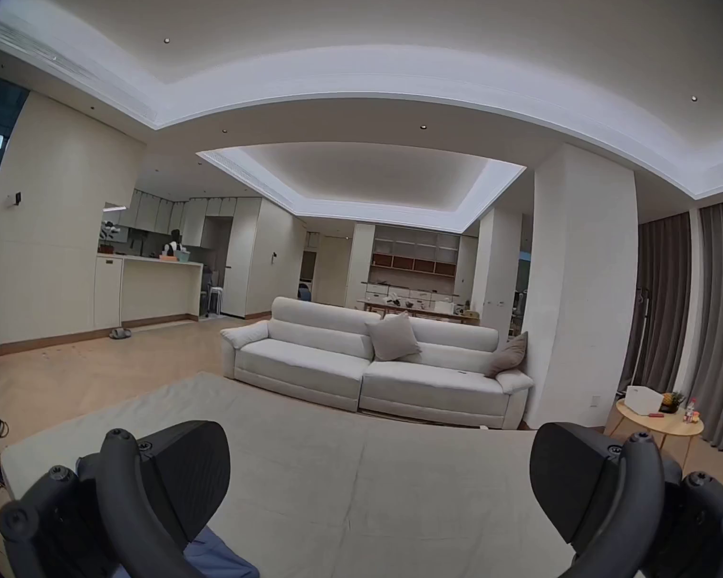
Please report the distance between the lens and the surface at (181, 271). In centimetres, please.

approximately 374.0 cm

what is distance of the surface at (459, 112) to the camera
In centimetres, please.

approximately 161.4 cm

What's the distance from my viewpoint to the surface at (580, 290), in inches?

approximately 59.8 in

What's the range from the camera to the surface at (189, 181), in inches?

approximately 156.2 in

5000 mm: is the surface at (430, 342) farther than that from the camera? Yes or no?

no

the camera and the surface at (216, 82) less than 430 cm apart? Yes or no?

yes

